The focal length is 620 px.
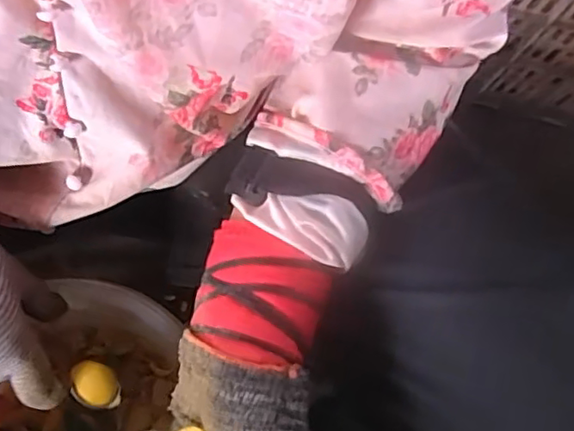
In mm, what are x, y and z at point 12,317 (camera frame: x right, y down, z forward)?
(-159, 59, 334)

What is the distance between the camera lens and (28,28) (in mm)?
261

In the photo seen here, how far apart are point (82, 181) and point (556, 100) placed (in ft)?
2.450

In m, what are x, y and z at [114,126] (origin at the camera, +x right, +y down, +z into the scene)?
(-0.095, -0.049, 0.326)

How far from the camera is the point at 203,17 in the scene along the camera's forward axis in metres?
0.273

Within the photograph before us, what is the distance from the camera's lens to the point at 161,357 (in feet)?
2.344

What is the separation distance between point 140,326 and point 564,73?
24.09 inches

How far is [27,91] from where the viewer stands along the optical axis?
1.001 ft

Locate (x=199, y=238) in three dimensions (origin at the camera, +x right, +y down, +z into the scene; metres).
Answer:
(-0.116, 0.030, 0.789)

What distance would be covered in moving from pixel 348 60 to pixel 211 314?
5.93 inches

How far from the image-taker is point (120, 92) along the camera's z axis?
320 millimetres

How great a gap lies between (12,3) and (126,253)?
1.706ft

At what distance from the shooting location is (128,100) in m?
0.324

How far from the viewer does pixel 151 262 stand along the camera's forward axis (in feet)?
2.464

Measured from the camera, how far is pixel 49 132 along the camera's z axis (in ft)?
1.052

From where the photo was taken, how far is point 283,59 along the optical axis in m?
0.310
